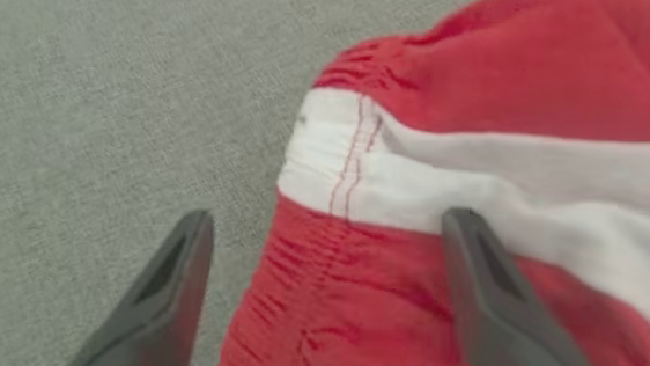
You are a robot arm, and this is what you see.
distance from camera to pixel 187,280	9.0 centimeters.
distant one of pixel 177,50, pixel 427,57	Pixel 177,50.
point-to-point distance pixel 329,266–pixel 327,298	0.7 centimeters.
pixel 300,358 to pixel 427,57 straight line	7.3 centimeters.
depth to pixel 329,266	11.7 centimeters.
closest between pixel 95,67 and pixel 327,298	Pixel 327,298.
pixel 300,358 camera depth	11.6 centimeters.
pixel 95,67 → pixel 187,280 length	17.8 centimeters.
